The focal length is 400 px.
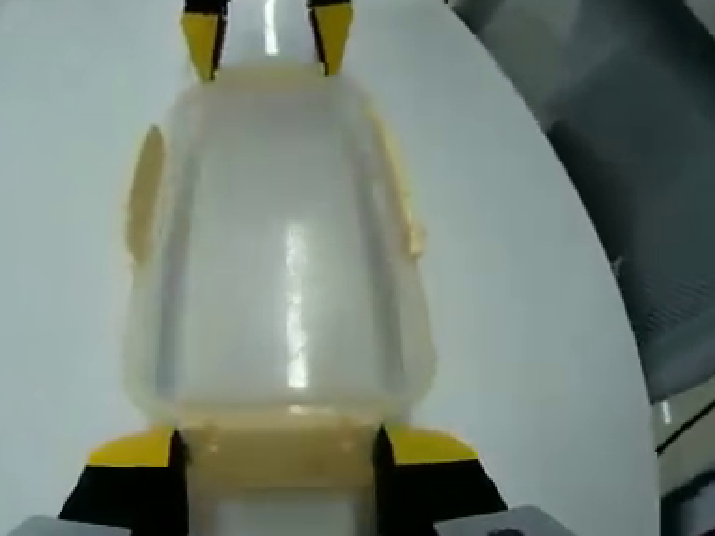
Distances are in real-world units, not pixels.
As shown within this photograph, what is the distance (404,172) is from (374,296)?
0.08 metres

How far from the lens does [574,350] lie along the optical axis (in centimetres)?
19.3

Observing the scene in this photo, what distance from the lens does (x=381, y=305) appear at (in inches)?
7.24

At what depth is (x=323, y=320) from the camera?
174mm

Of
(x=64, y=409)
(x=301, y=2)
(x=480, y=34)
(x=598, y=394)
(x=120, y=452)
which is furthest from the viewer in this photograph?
(x=480, y=34)

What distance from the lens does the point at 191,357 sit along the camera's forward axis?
0.503ft

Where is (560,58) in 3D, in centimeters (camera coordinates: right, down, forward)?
(20.8, -19.2, 30.9)

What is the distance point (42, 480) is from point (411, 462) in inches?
6.29

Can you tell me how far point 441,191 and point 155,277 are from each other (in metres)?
0.17

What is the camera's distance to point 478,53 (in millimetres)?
331

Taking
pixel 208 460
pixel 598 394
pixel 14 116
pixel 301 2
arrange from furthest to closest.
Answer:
pixel 301 2, pixel 14 116, pixel 598 394, pixel 208 460

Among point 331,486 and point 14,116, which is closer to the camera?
point 331,486

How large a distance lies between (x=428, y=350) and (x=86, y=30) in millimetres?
435

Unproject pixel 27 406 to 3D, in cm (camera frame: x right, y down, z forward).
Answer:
(-15.0, 7.0, 13.0)

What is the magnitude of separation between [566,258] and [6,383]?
31.8cm

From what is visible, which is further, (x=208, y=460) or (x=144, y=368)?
(x=144, y=368)

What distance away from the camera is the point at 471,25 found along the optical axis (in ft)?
1.26

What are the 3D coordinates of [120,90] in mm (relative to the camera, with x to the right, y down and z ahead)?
(-176, -136, 241)

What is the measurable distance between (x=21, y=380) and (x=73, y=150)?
0.515 ft

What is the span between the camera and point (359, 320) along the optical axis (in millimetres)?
178

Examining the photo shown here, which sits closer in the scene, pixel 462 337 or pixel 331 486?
pixel 331 486

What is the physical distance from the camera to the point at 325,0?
0.18 m

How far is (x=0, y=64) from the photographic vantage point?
0.830ft
